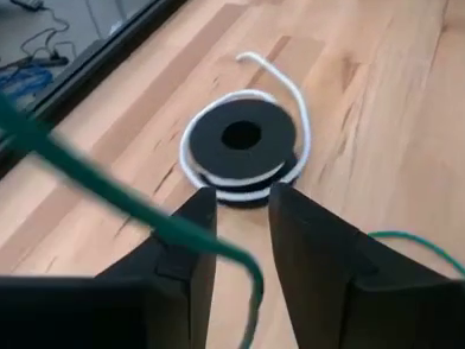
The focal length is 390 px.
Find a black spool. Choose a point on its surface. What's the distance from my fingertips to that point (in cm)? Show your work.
Where the fingertips would meet: at (245, 206), depth ≈ 11.0 cm
Black spool: at (244, 133), depth ≈ 25.1 cm
Ahead = object depth − fingertip depth = 25.1 − 11.0 = 14.1 cm
Right of the fingertips ≈ 1.3 cm
Down from the fingertips ≈ -2.3 cm
Total distance = √(ahead² + right² + down²) = √(14.1² + 1.3² + (-2.3)²) = 14.3 cm
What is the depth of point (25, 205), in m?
0.282
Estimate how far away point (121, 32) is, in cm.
39.5
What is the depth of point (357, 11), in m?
0.374
